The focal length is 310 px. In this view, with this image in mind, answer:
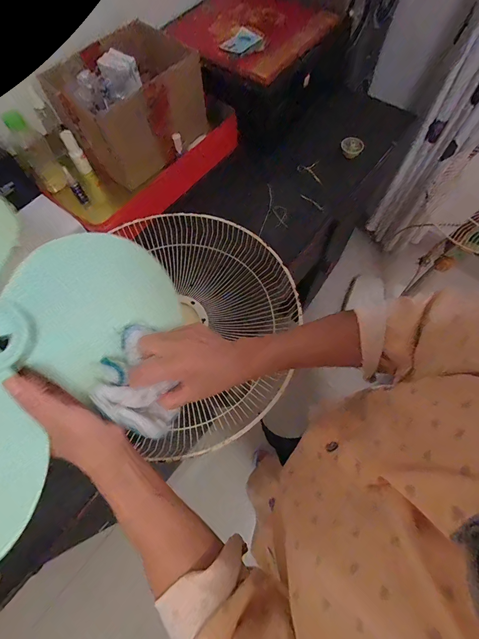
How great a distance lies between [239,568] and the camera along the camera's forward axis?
0.301 metres

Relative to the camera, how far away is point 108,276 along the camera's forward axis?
34.9 centimetres

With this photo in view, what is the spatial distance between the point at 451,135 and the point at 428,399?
1.169 meters

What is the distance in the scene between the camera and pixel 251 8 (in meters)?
0.904

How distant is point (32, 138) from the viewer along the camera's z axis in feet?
2.066

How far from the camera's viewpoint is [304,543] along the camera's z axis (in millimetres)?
244

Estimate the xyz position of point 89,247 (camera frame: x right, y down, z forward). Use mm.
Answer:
(-166, -80, 338)

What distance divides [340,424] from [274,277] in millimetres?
317

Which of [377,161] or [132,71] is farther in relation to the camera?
[377,161]

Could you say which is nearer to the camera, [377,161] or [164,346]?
[164,346]

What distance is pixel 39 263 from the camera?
1.019 ft

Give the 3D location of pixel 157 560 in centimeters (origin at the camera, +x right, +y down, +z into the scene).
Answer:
(-7.2, 21.2, 26.8)

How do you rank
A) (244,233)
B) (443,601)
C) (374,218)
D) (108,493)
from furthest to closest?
(374,218)
(244,233)
(108,493)
(443,601)

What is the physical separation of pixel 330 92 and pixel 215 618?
1.379 meters

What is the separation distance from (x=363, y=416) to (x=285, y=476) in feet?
0.364

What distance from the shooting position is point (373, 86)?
122.0 cm

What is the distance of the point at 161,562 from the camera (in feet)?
0.881

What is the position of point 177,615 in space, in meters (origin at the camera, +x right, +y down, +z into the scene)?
(-0.051, 0.245, 0.254)

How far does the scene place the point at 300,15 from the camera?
0.869 metres

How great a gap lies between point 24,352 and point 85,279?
9.4 centimetres

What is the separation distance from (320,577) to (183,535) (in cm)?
13.1

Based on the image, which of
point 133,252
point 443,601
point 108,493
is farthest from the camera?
point 133,252

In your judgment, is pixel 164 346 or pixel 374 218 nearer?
pixel 164 346
